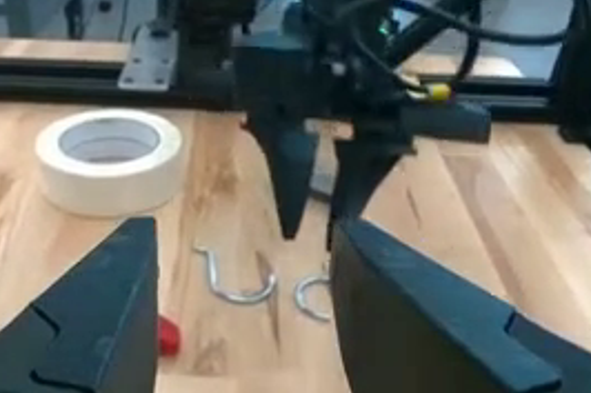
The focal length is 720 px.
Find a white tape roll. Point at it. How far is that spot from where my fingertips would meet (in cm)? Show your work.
Where the fingertips would meet: pixel (261, 260), depth: about 11.0 cm
White tape roll: pixel (107, 149), depth: about 60.2 cm
Ahead = object depth - fingertip depth = 60.2 - 11.0 = 49.2 cm
Right of the fingertips: about -8.2 cm
Down from the fingertips: about -0.6 cm
Total distance = sqrt(ahead^2 + right^2 + down^2) = sqrt(49.2^2 + (-8.2)^2 + (-0.6)^2) = 49.9 cm
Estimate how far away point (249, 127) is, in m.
0.459
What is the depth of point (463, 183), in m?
0.599
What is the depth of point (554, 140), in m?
0.673
